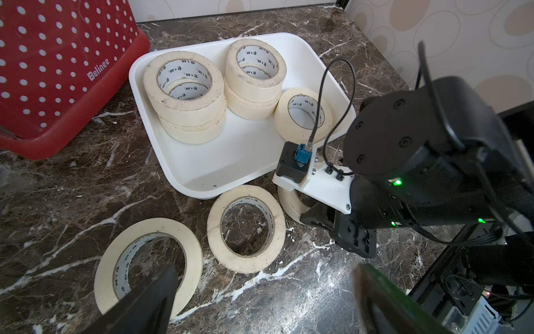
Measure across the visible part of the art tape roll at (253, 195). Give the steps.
True span ≈ 11.3 cm
Opposite edges: (207, 229), (285, 229)
Span in the image = 285 - 207 = 78 px
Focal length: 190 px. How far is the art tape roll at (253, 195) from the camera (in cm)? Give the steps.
Distance from the camera = focal length × true span / span in the image = 190 × 11.3 / 78 = 27.5 cm
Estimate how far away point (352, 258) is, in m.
0.329
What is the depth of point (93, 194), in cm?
27.3
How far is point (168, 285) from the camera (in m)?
0.089
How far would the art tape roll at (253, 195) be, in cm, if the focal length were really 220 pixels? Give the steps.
Distance from the camera = focal length × true span / span in the image = 220 × 11.3 / 78 = 31.9 cm
